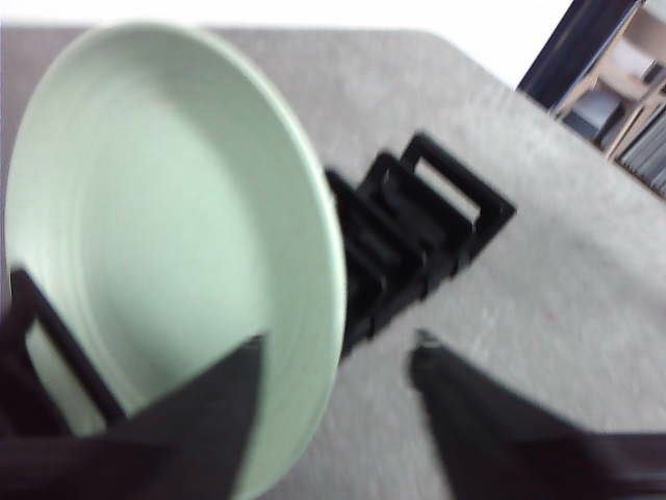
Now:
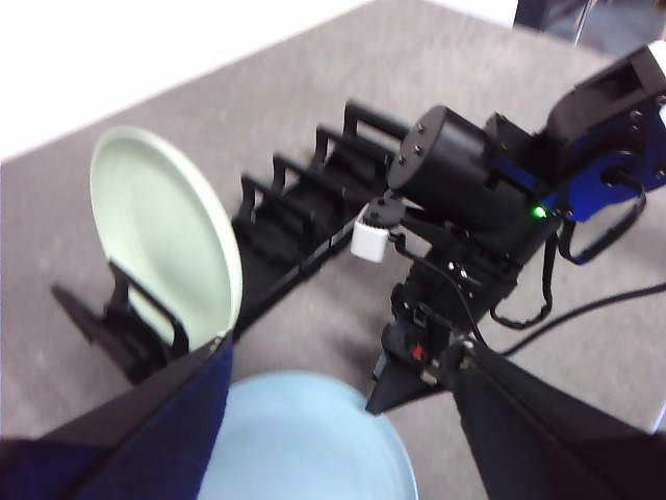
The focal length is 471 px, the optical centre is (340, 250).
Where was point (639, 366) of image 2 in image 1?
out of view
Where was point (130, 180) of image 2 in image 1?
[113, 134]
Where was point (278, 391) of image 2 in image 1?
out of view
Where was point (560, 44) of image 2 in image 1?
[593, 150]
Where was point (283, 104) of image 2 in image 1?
[305, 103]
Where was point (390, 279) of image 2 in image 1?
hidden
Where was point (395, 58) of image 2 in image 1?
[436, 101]
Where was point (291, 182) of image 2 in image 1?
hidden
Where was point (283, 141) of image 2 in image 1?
hidden
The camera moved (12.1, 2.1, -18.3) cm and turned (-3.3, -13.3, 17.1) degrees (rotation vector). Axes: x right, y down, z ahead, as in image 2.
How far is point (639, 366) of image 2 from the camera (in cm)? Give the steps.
Match in image 1: out of view, so can't triangulate
Estimated depth ≈ 43.5 cm
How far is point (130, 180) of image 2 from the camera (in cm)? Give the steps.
Match in image 1: (113, 134)
Lens distortion: small
Corrected for the turn = (113, 134) rotated by (3.3, 13.3, -17.1) degrees = (208, 168)
Disparity in x = 208 - 130 = 78 px
Pixels from centre = 208 - 340 = -132 px
Depth = (focal length * move right - pixels from centre * move ahead) / disparity = (471 * 12.1 - (-132) * (-18.3)) / 78 = (5699.1 - 2415.6) / 78 = 3283.5 / 78 = 42.1 cm
